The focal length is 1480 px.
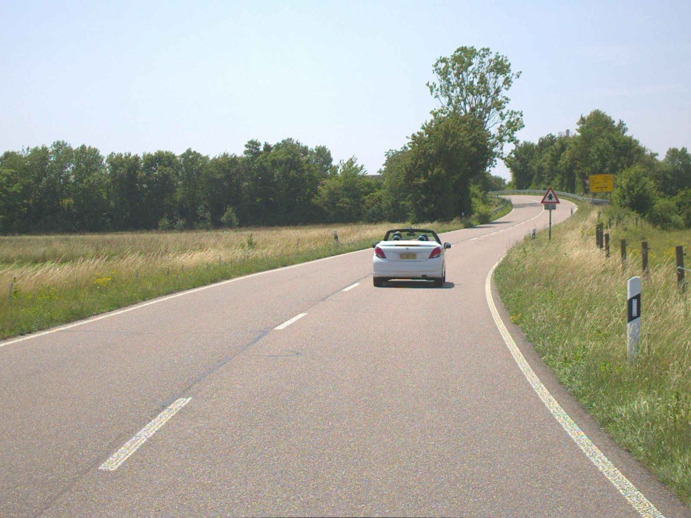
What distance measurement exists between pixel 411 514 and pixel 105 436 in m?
3.49

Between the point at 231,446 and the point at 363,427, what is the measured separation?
1.36 metres

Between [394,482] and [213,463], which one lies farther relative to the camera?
[213,463]

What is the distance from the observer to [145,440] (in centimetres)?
1057

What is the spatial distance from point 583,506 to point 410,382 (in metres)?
6.08

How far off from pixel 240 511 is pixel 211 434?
9.09 feet

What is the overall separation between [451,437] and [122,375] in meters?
5.10

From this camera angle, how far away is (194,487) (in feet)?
28.7

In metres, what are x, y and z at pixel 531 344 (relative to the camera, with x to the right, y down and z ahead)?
(2.38, 1.08, 18.96)

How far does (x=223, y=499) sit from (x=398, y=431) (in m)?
2.93

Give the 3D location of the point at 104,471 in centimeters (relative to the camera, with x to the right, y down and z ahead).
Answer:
(-150, 132, 922)

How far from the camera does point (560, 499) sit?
27.7 ft

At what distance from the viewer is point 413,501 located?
326 inches

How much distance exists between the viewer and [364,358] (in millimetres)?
16848

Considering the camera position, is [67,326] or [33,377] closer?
[33,377]

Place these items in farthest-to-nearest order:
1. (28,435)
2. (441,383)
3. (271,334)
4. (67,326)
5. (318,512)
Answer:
(67,326) > (271,334) > (441,383) > (28,435) > (318,512)

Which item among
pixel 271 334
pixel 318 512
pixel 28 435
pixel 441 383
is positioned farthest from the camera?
pixel 271 334

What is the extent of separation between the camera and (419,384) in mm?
14309

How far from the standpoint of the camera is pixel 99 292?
2744cm

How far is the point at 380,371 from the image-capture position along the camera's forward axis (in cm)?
1548

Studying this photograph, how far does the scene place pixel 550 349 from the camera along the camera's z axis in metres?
17.5

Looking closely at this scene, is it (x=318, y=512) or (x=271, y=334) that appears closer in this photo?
(x=318, y=512)

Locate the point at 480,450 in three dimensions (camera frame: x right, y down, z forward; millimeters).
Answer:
(941, 1326, 10350)
